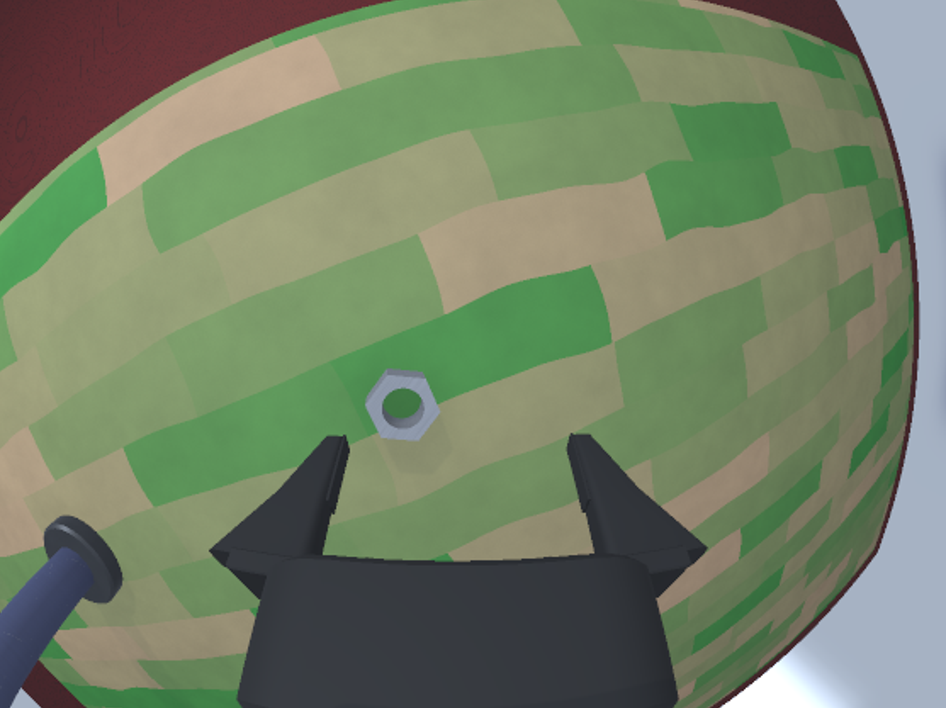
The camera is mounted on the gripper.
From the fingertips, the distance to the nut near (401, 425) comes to 12.0 cm.
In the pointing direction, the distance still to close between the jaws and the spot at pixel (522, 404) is 11.3 cm.
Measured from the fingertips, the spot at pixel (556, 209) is 18.8 cm away.
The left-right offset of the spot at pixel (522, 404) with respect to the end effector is 4.5 cm to the right.
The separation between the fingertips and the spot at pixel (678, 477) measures 27.8 cm.
